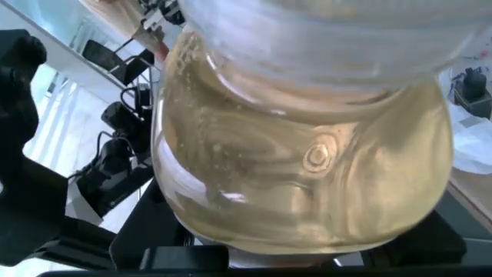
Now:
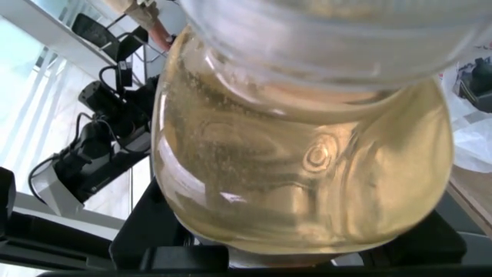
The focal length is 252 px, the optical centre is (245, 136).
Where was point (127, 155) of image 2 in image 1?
[143, 169]
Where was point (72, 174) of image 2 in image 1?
[93, 189]
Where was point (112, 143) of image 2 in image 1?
[130, 159]
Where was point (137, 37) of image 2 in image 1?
[144, 59]
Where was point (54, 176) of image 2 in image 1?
[77, 192]
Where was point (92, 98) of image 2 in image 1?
[114, 117]
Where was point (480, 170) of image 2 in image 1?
[478, 171]
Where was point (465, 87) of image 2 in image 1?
[459, 95]
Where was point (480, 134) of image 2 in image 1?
[476, 137]
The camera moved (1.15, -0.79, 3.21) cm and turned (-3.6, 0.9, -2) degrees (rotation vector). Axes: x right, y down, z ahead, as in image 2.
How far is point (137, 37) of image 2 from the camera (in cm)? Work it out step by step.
Match in image 1: (144, 59)
Lens distortion: small
With the camera's turn undone = (144, 59) rotated by (3.6, -0.9, 2) degrees = (140, 37)
Shift in x = 140 - 137 = 3 px, too small to triangulate
Depth: about 222.2 cm
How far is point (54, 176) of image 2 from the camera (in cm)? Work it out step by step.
Match in image 1: (77, 192)
Lens distortion: small
With the camera's turn undone = (77, 192) rotated by (3.6, -0.9, 2) degrees = (72, 170)
Shift in x = 72 - 54 = 18 px
Pixels from centre = 72 - 245 = -173 px
Depth = (focal length * move right - pixels from centre * move ahead) / shift = (252 * 1.15 - (-173) * 3.21) / 18 = (289.8 - (-555.33)) / 18 = 845.13 / 18 = 47.0 cm
